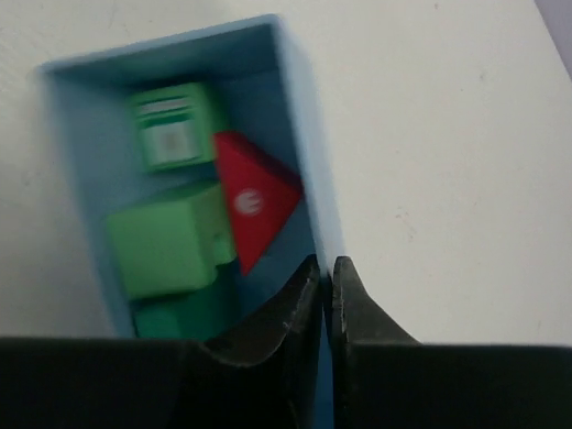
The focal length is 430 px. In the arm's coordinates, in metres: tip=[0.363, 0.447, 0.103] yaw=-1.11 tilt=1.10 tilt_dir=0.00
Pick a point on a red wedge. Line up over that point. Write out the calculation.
Red wedge: at (253, 198)
Where the gripper would land: (258, 259)
Gap right in the picture ≈ -0.011 m
Gap up in the picture ≈ 0.025 m
Picture right, in the arm's axes = (cos(yaw), sin(yaw)) = (cos(-1.11), sin(-1.11)) = (0.445, -0.896)
Picture up, in the arm's axes = (-sin(yaw), cos(yaw)) = (0.896, 0.445)
Move = gap right * picture right + gap up * picture up = -0.011 * (0.445, -0.896) + 0.025 * (0.896, 0.445) = (0.018, 0.021) m
Target = tip + move = (0.363, 0.447) + (0.018, 0.021) = (0.381, 0.468) m
Distance to move = sqrt(0.018^2 + 0.021^2) = 0.028 m
Already lined up (within 0.02 m)? 0.028 >= 0.02, so no
